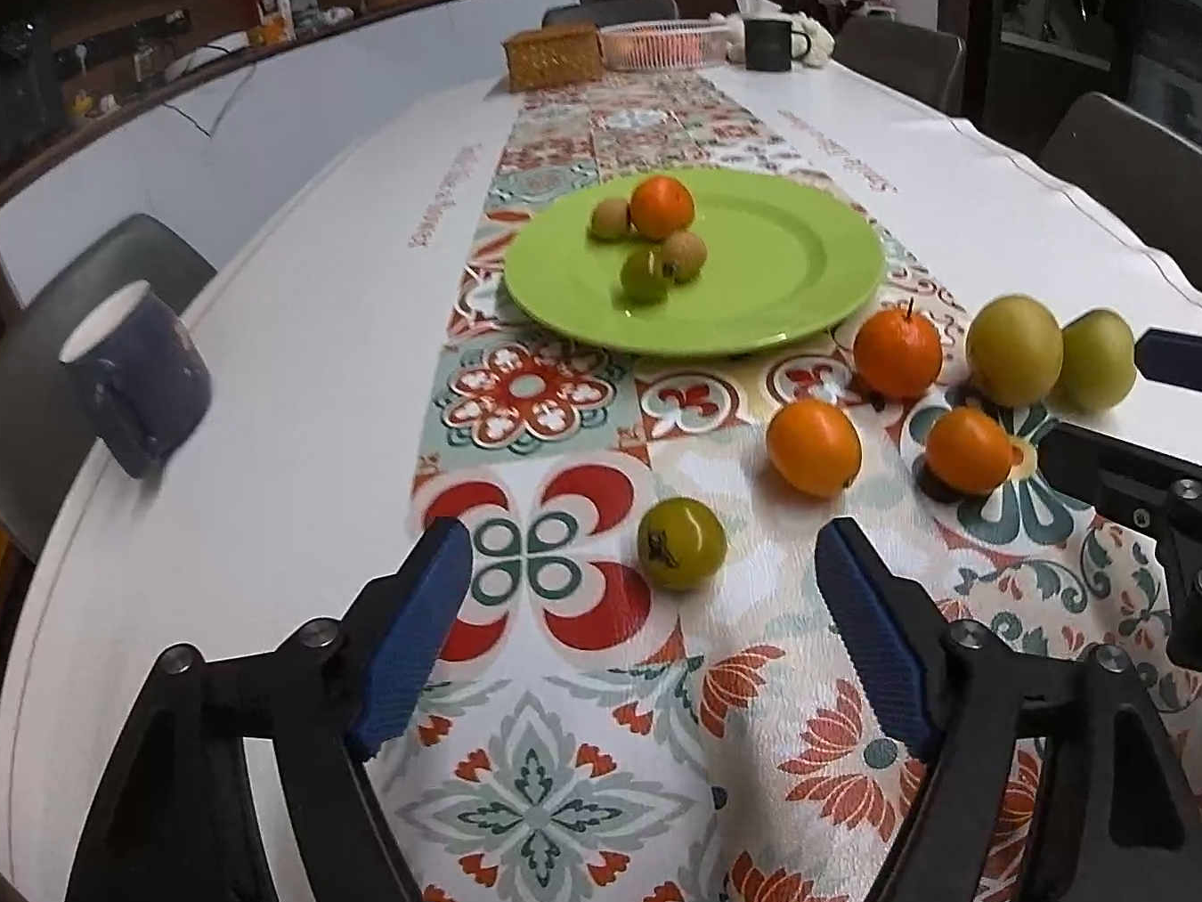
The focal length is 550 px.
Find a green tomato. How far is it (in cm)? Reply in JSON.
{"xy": [681, 544], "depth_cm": 15.9}
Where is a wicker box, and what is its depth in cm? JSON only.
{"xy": [554, 59], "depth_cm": 79.6}
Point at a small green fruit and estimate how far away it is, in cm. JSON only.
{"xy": [643, 275], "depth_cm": 27.2}
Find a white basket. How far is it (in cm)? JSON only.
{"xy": [663, 45], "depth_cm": 82.0}
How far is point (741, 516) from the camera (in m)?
0.19
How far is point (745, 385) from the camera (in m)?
0.24
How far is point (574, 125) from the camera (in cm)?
60.7
